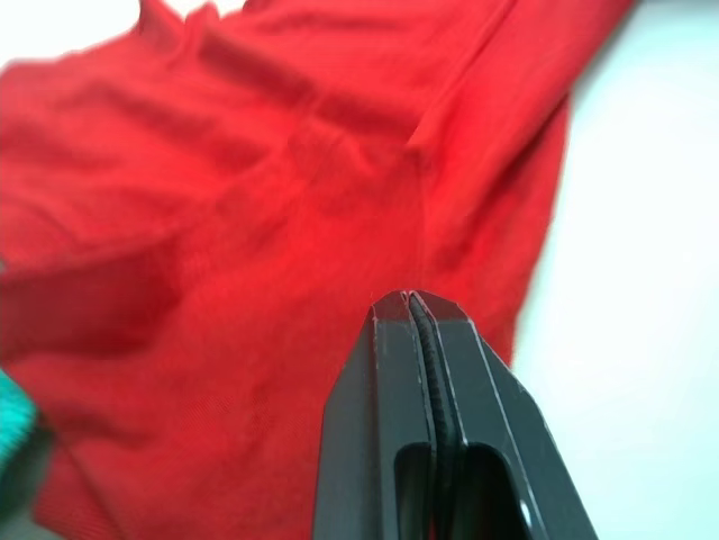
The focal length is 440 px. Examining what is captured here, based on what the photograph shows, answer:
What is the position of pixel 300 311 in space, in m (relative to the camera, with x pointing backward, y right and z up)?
(-0.120, -0.016, -0.011)

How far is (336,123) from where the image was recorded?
0.180 metres

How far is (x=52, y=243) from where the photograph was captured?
0.159m

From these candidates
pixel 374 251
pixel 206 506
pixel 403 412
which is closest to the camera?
pixel 403 412

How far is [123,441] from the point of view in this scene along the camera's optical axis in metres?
0.110

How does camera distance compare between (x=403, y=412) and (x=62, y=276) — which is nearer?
(x=403, y=412)

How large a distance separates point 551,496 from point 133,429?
0.100 m

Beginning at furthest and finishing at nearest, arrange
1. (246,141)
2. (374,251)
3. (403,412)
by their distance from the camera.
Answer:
1. (246,141)
2. (374,251)
3. (403,412)

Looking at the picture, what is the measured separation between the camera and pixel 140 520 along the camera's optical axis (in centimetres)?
9.4

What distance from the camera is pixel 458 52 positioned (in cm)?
20.0

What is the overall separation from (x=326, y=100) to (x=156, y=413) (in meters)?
0.140

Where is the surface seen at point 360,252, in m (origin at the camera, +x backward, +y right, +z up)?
(-0.128, 0.000, 0.005)

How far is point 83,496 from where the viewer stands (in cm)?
10.4

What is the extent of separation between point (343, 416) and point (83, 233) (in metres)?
0.143

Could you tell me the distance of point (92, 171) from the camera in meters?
0.189

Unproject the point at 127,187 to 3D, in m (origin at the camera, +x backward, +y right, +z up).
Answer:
(-0.176, -0.093, 0.033)

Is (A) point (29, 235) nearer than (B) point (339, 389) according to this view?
No

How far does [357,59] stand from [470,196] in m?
0.113

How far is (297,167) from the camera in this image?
166mm

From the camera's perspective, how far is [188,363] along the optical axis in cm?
12.0

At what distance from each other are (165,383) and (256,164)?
0.090m

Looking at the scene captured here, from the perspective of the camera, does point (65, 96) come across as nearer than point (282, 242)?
No

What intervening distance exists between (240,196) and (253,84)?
3.32 inches
